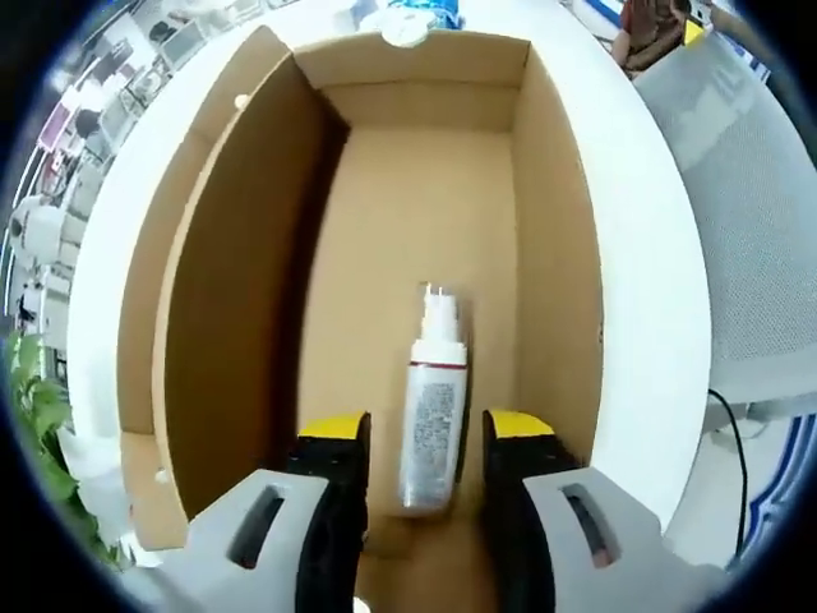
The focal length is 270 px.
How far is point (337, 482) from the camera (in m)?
0.060
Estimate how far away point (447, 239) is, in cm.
16.4
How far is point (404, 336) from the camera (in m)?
0.154
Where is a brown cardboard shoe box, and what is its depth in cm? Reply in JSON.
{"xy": [378, 169], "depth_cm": 17.8}
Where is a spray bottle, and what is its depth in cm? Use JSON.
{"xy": [438, 367], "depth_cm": 11.8}
